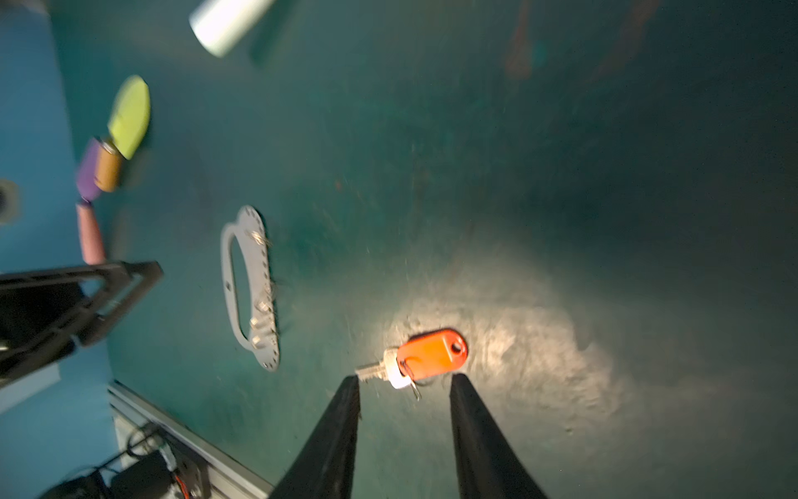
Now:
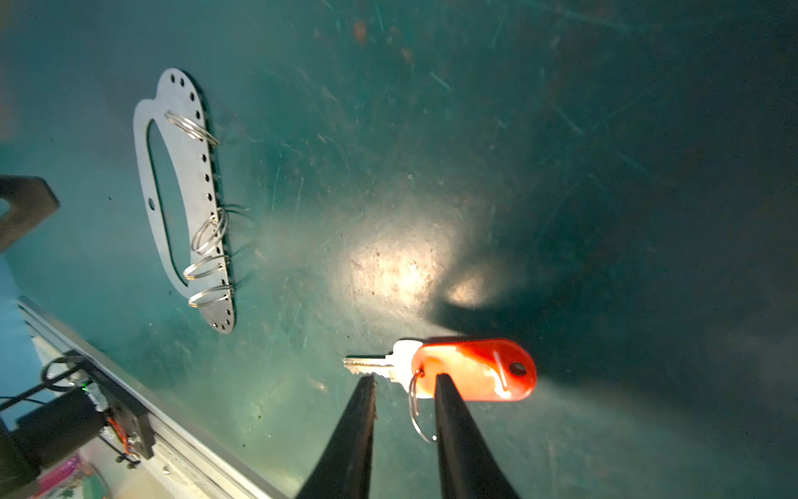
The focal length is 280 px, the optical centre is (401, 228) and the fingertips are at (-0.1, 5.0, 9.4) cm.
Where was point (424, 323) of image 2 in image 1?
[395, 335]
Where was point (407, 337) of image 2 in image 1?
[389, 347]
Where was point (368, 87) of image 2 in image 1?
[344, 210]
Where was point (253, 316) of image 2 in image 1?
[291, 353]
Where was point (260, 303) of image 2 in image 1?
[295, 342]
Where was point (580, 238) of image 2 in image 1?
[442, 268]
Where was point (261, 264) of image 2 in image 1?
[295, 314]
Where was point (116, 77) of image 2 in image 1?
[213, 212]
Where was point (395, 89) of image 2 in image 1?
[355, 209]
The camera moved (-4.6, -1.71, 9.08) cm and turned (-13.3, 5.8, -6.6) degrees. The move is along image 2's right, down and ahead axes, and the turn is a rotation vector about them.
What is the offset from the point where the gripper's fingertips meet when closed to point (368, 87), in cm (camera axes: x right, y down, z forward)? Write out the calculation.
Same point in image 1: (344, 210)
Lens distortion: small
Corrected for the turn = (344, 210) rotated by (13.3, -5.8, 6.6) degrees = (317, 132)
Disparity in x = 317 - 368 = -51 px
Pixels from centre = 317 - 401 = -84 px
Depth = (focal length * move right - pixels from centre * move ahead) / disparity = (280 * (-4.6) - (-84) * 9.08) / (-51) = (-1288 - (-762.72)) / (-51) = -525.28 / (-51) = 10.3 cm
Right of the camera ~ -1.2 cm
Down from the camera ~ -4.8 cm
Offset = (right, down, depth) - fingertips = (-1.2, -4.8, 10.3) - (-0.1, 5.0, 9.4) = (-1.1, -9.8, 0.9) cm
Would the fingertips close on that exact spot? no
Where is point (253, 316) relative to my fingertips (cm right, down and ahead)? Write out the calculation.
Same point in image 1: (291, 353)
Lens distortion: small, but non-square pixels can throw off triangulation
Depth by eye ~ 17.0 cm
Right of the camera ~ -9.0 cm
Down from the camera ~ 5.0 cm
Offset = (right, down, depth) - fingertips = (-9.0, 5.0, 17.0) - (-0.1, 5.0, 9.4) = (-8.9, 0.0, 7.6) cm
Would the fingertips close on that exact spot? no
